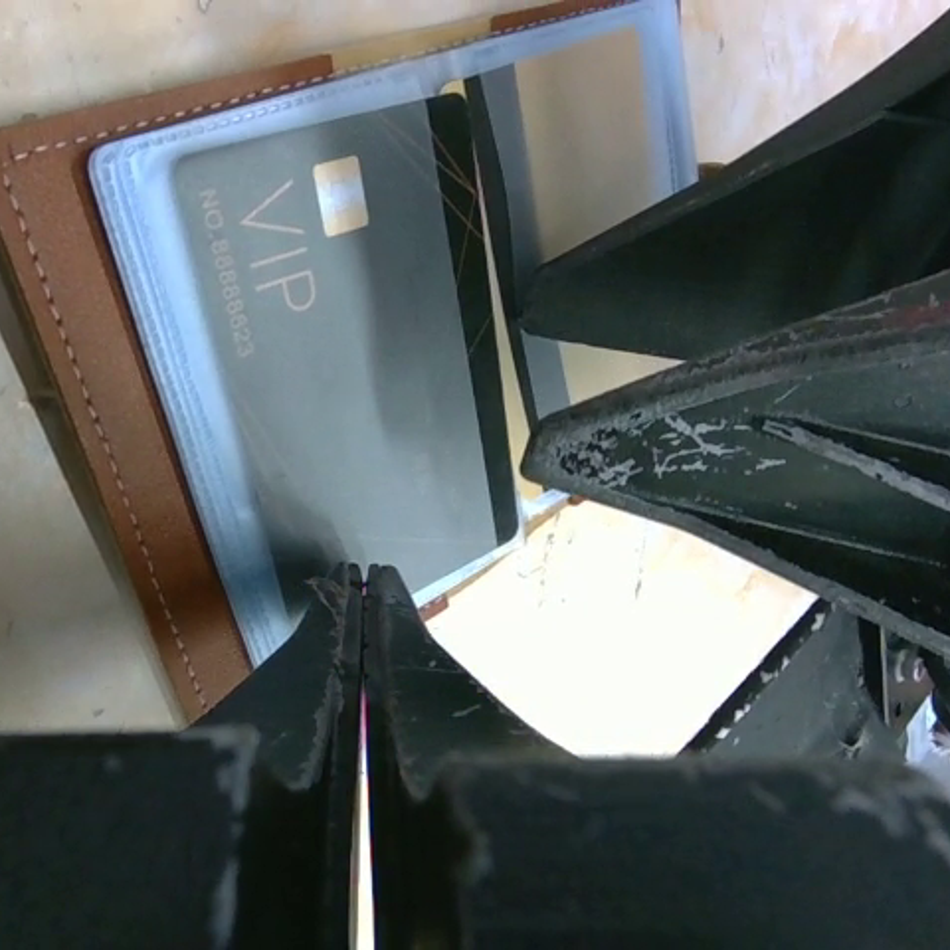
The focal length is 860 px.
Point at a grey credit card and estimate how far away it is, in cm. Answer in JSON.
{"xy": [329, 208], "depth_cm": 13.6}
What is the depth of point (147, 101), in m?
0.120
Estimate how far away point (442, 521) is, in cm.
16.3
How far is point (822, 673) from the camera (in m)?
0.306
